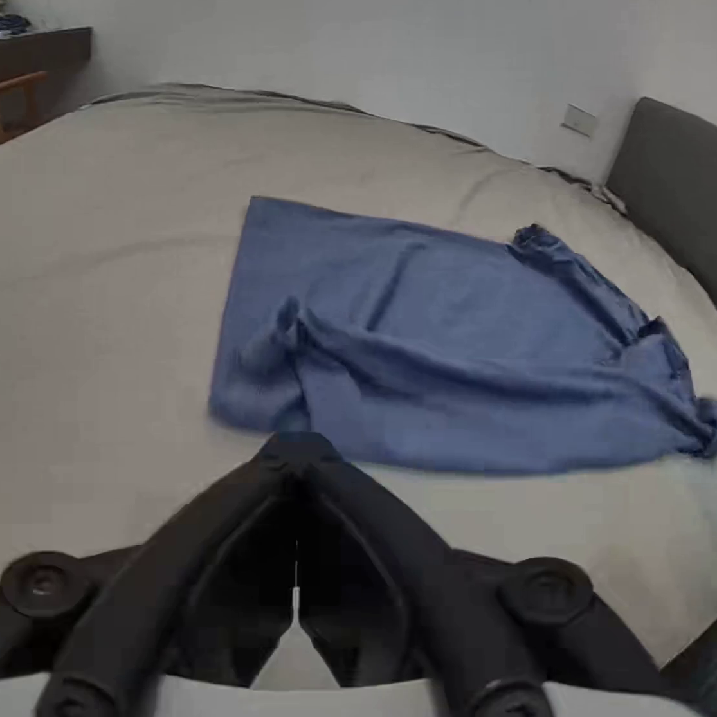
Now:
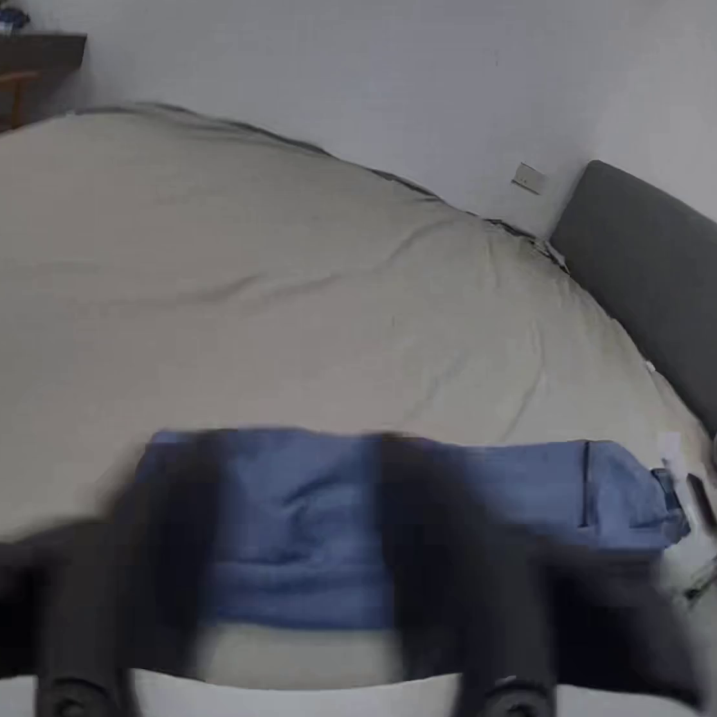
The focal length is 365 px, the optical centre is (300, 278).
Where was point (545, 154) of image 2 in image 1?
[591, 94]
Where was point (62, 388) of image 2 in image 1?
[81, 418]
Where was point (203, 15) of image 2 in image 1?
out of view
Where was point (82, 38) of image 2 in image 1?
[87, 31]
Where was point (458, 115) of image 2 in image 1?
[496, 58]
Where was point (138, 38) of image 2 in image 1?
[145, 21]
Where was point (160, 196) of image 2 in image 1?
[187, 174]
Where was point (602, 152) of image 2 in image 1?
[649, 89]
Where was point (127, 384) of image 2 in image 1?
[161, 405]
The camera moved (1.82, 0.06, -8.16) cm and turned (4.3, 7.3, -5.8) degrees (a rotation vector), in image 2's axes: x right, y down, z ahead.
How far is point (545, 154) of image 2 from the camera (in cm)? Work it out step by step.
Match in image 1: (591, 94)
Lens distortion: too large to triangulate
Depth by eye ≈ 131.6 cm
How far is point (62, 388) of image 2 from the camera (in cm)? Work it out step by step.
Match in image 1: (81, 418)
Lens distortion: too large to triangulate
Depth by eye ≈ 27.1 cm
